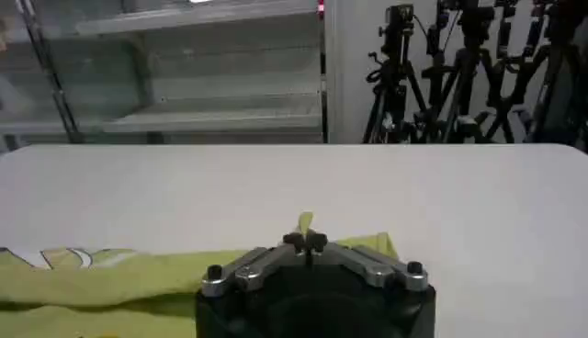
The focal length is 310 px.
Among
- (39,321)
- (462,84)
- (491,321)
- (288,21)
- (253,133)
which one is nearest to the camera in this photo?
(491,321)

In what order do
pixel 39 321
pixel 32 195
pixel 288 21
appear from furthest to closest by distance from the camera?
pixel 288 21 > pixel 32 195 > pixel 39 321

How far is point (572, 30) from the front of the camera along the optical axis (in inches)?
38.11

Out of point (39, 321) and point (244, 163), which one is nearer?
point (39, 321)

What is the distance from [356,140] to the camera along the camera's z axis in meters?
1.56

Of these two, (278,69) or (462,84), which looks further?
(278,69)

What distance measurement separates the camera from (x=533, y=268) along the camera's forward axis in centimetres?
27.2

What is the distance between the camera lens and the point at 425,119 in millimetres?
1127

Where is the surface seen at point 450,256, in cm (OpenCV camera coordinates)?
(14.9, 8.0, 29.4)

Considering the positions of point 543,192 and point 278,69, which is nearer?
point 543,192

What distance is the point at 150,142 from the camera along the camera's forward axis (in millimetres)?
1549

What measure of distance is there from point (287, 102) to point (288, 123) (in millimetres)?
240

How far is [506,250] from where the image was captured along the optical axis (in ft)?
0.97

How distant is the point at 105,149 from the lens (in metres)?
0.70

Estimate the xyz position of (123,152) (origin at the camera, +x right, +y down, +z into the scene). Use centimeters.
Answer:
(-38.4, -5.0, 66.7)

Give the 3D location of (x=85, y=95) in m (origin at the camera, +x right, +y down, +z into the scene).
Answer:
(-0.825, -0.310, 1.172)

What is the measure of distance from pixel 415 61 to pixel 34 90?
6.328ft

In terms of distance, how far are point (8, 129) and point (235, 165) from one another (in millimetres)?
1343

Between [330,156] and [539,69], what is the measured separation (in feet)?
3.54

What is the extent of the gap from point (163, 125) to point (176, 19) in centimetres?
38.3

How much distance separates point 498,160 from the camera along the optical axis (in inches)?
18.87

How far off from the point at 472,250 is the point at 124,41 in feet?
5.20

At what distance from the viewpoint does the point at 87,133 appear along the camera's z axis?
1.18 m
